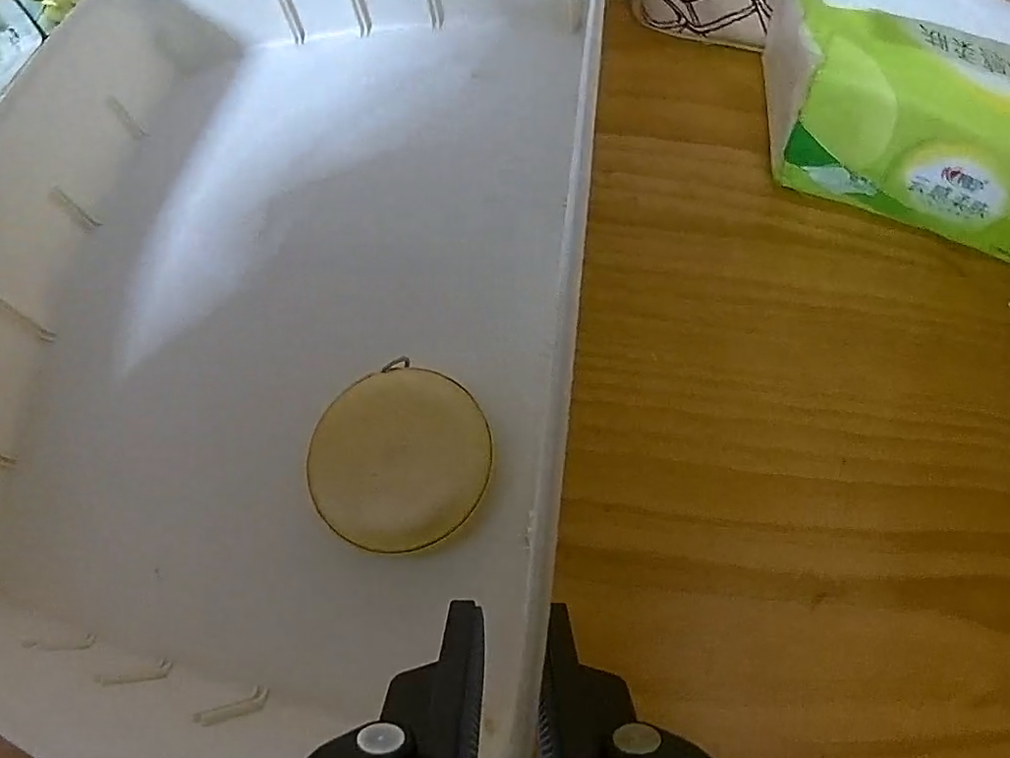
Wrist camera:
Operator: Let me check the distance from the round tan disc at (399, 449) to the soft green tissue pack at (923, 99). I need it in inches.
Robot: Best guess: 7.5 inches.
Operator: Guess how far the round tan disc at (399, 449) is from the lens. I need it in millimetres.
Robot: Maybe 159 millimetres.
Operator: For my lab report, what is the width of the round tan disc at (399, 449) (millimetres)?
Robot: Around 52 millimetres across.
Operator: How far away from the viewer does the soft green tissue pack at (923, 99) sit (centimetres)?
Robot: Around 12.8 centimetres.
